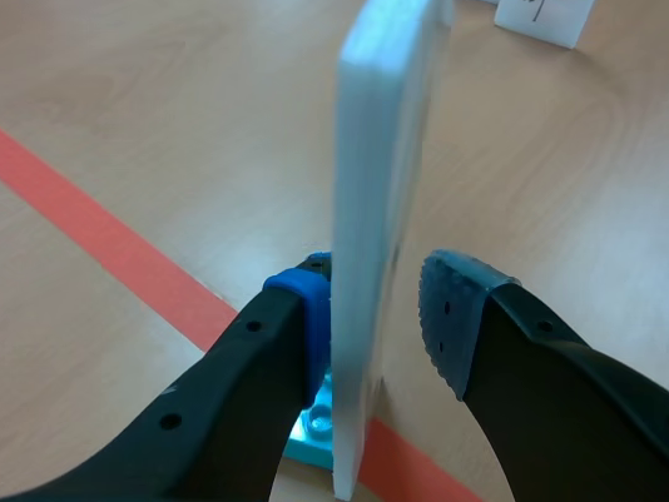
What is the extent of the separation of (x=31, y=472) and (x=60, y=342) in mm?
44

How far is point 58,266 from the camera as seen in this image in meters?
0.20

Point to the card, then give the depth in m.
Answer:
(380, 167), 0.070 m

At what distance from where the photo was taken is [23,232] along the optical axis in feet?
0.67

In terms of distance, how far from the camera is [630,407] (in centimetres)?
7.3

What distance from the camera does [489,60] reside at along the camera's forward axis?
297mm

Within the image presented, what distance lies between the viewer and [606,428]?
0.08 metres

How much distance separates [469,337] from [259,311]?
0.166 feet

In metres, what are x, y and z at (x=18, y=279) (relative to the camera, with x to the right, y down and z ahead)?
(-0.121, 0.011, 0.191)

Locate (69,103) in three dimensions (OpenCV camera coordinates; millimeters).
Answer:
(-137, -77, 256)

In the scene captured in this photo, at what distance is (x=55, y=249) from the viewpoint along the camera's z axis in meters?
0.20

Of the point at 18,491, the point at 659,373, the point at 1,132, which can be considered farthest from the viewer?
the point at 1,132

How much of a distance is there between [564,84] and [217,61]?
0.664 ft

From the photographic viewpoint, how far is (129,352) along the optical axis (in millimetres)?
174

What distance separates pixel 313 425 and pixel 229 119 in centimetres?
16.6

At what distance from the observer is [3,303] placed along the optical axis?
18.4 cm

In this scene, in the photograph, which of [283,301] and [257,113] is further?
[257,113]

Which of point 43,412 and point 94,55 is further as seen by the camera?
point 94,55
